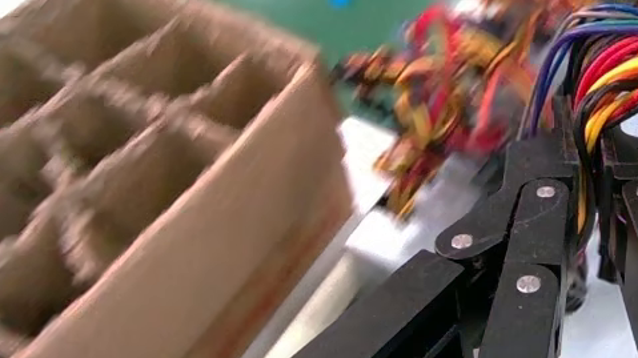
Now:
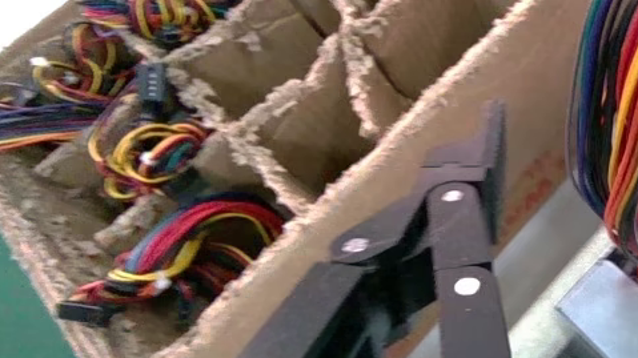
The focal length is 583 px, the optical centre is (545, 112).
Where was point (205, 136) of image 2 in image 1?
out of view
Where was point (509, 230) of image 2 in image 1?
[237, 348]
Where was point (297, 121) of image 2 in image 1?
[8, 281]
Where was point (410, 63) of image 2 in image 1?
[122, 217]
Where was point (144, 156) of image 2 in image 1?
out of view
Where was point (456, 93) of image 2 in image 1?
[166, 234]
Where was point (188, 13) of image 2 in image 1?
out of view
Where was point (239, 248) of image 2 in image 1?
out of view
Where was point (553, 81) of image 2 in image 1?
[257, 213]
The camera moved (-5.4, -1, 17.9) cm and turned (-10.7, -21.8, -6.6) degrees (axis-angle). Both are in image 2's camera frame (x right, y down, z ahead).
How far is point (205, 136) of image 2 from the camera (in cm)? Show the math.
Same point in image 1: out of view, so can't triangulate
Depth by eye ≈ 36.0 cm
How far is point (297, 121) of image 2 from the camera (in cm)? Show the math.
Same point in image 1: (8, 281)
Lens distortion: too large to triangulate
Depth by eye ≈ 37.5 cm
